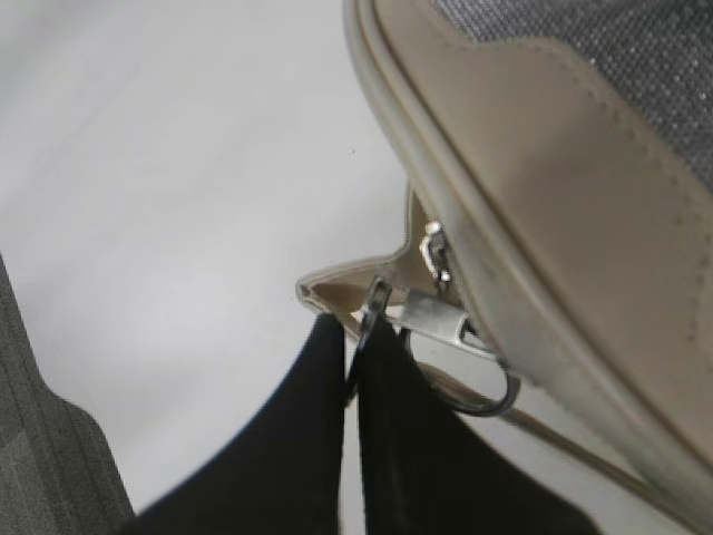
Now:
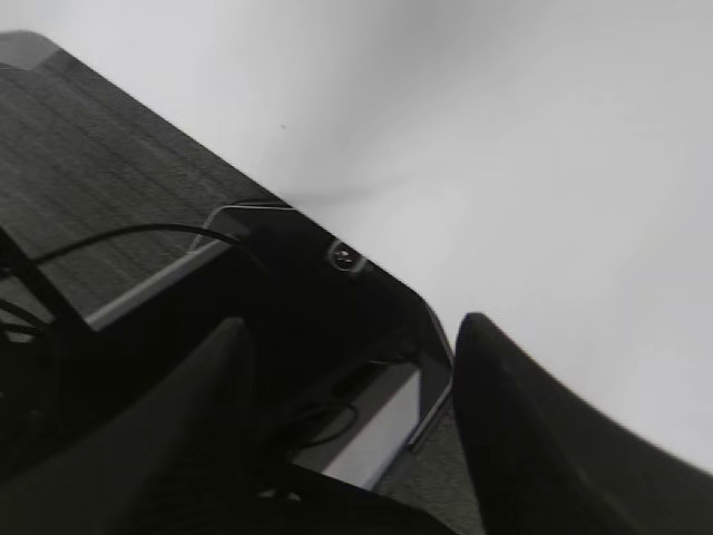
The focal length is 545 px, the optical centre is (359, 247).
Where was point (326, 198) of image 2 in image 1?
out of view
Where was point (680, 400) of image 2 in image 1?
out of view
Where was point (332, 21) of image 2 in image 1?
out of view
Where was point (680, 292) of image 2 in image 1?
out of view
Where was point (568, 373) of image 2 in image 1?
out of view
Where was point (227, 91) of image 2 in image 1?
out of view
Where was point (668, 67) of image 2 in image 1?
out of view
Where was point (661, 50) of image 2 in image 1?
out of view
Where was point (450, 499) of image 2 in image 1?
out of view
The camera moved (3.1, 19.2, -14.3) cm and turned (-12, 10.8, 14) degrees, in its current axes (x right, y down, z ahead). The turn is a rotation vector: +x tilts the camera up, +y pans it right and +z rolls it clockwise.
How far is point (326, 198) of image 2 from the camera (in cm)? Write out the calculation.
In image 1: out of view, so can't triangulate
Depth ≈ 31.4 cm
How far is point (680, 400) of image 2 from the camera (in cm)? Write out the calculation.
In image 1: out of view, so can't triangulate
Depth ≈ 25.9 cm
